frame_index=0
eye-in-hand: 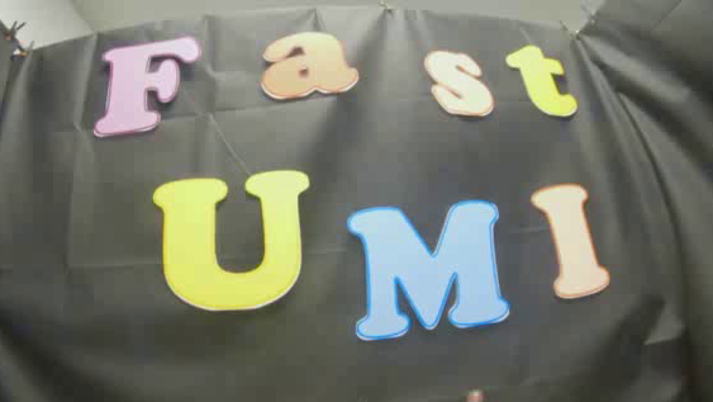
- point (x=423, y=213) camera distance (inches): 39
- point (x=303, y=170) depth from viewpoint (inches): 38
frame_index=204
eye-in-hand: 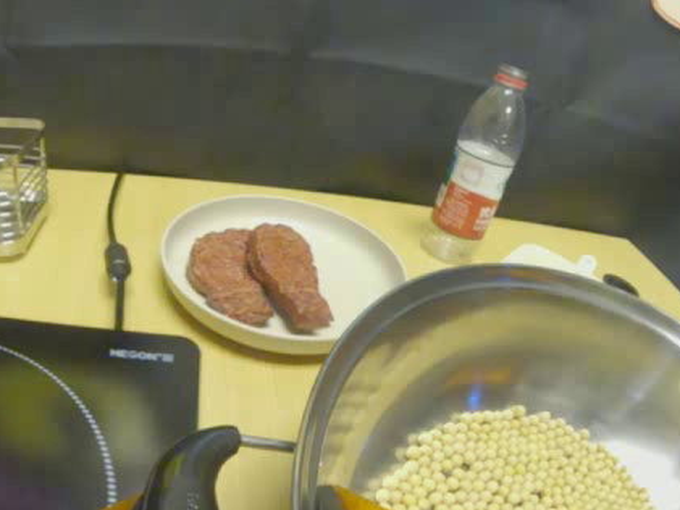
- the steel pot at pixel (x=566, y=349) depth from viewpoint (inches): 11
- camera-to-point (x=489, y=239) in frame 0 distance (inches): 39
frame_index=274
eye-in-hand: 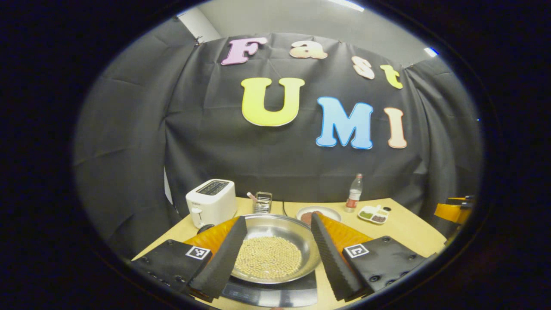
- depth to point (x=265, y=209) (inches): 24
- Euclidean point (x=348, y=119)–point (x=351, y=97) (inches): 7
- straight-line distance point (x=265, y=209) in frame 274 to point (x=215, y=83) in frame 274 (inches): 34
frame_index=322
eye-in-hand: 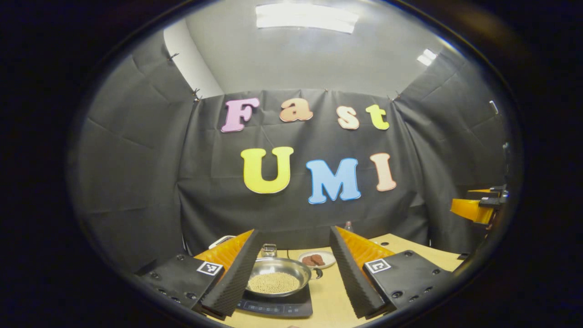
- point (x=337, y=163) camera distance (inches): 40
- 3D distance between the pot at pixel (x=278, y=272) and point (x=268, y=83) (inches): 119
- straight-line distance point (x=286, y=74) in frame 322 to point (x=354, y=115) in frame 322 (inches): 72
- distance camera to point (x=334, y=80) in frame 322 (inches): 86
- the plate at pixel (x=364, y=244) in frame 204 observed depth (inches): 21
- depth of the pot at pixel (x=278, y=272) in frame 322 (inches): 18
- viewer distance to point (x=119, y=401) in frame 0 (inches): 27
